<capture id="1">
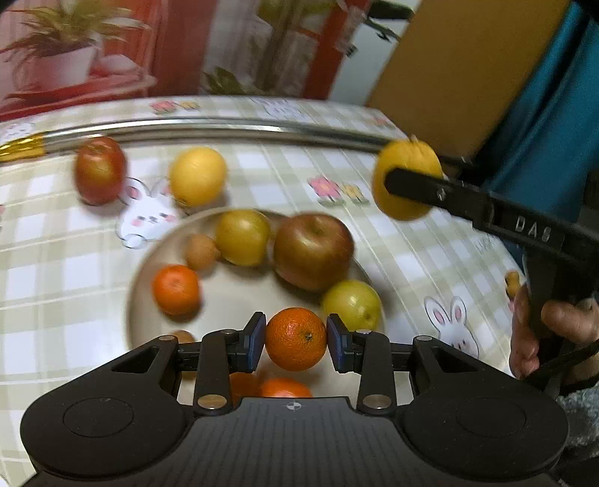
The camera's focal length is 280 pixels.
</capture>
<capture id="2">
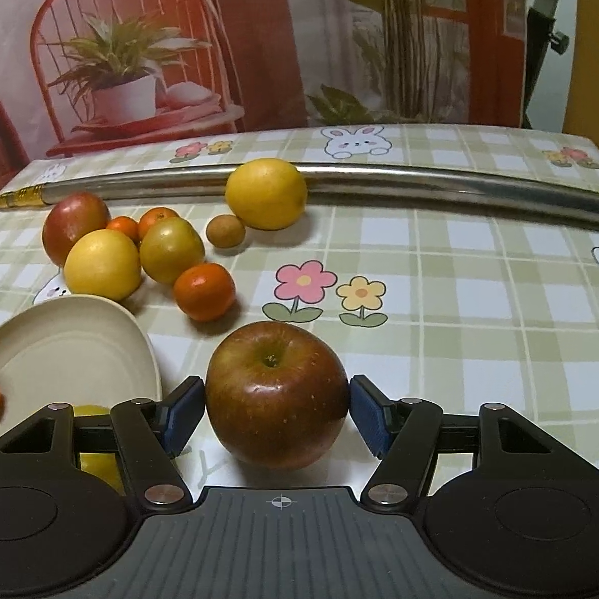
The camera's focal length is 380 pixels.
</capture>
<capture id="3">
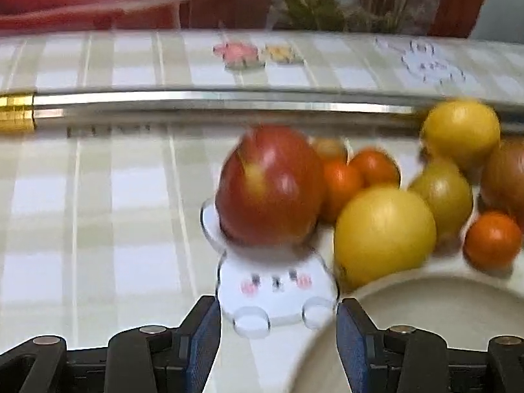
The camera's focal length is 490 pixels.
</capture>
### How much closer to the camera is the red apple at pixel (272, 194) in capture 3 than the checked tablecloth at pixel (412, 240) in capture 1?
88 millimeters.

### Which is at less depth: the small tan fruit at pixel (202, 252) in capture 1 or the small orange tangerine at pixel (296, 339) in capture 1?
The small orange tangerine.

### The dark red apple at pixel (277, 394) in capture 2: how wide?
52 millimeters.

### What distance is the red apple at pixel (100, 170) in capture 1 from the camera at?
191 millimeters.

